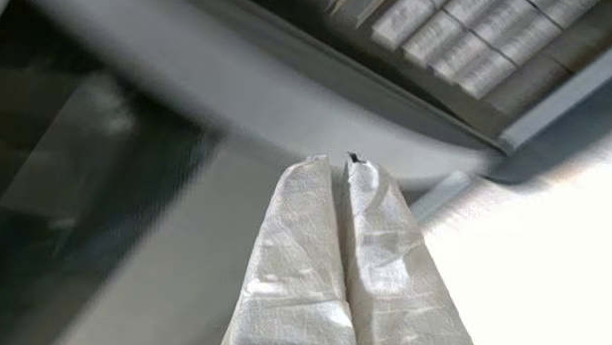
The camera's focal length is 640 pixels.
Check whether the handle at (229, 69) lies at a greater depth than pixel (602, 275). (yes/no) no
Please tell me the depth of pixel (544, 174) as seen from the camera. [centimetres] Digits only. 34.9
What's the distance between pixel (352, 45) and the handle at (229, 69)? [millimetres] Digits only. 51
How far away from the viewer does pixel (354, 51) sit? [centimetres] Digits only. 24.9
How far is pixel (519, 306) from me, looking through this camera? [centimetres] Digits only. 34.2
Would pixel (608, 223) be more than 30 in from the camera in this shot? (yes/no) no
